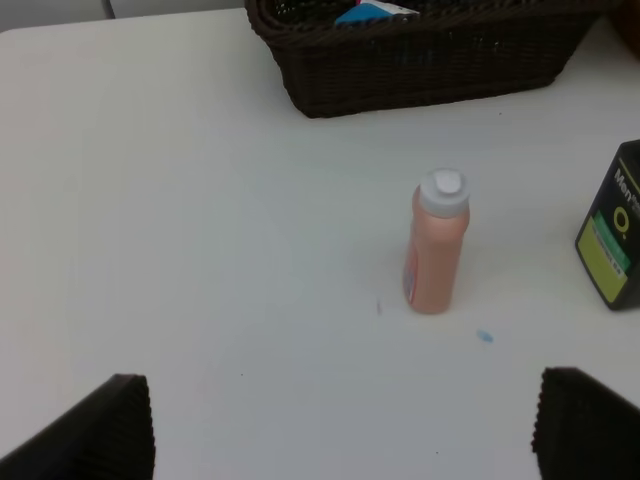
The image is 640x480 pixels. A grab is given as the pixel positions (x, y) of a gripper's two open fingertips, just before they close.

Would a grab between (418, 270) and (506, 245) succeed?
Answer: No

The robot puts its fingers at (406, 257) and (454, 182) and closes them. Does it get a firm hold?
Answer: Yes

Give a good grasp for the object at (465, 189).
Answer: [[391, 214], [487, 227]]

